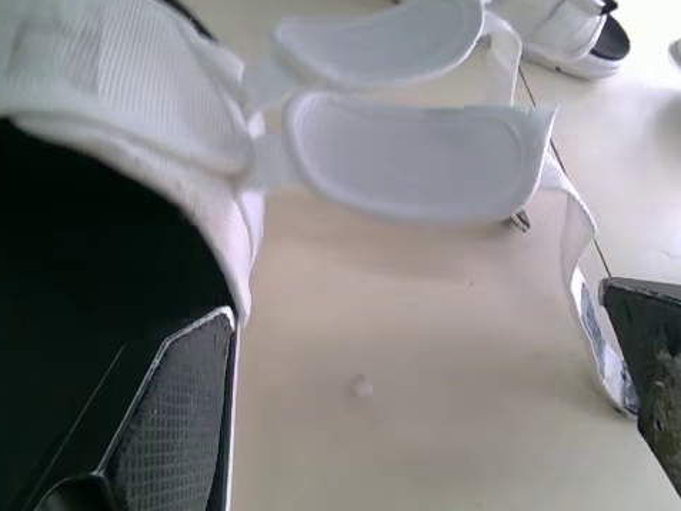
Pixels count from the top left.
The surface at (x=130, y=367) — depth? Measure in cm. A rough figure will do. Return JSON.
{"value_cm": 7}
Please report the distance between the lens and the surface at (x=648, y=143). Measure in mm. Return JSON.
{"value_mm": 379}
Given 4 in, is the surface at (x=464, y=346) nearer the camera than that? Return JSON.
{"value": false}
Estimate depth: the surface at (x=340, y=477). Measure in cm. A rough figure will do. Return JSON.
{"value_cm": 17}
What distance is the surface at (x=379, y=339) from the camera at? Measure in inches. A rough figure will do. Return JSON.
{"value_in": 8}
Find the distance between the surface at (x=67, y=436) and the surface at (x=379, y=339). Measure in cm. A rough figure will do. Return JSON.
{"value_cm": 14}
